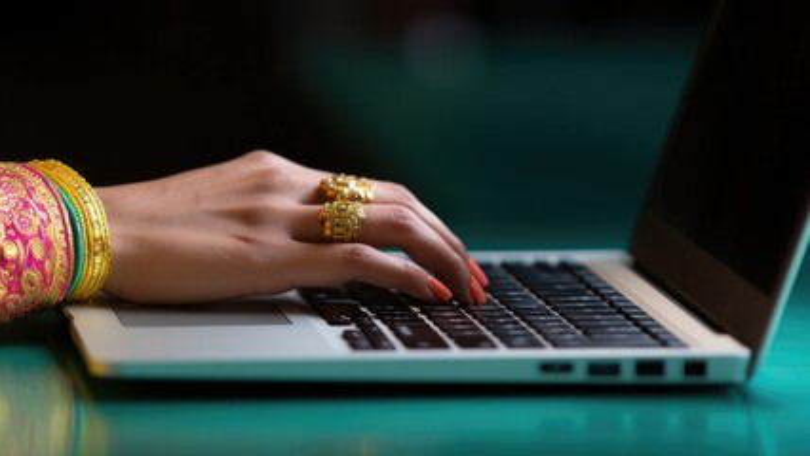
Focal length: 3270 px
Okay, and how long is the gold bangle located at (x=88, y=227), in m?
0.06
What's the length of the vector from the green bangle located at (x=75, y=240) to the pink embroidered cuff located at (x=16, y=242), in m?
0.03
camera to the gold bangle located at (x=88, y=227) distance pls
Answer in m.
1.55
